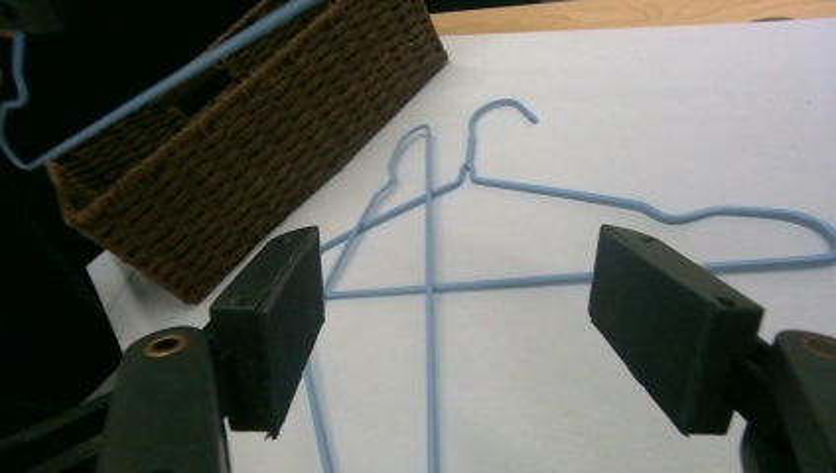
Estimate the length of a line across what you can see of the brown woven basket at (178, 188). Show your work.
True size ≈ 36.8 cm
Edge pixels: (101, 245), (440, 43)
Apparent size = √((440 − 101)² + (245 − 43)²) = 395 px
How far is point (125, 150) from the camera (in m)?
0.522
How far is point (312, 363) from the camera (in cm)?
28.9
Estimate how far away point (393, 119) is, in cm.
45.1
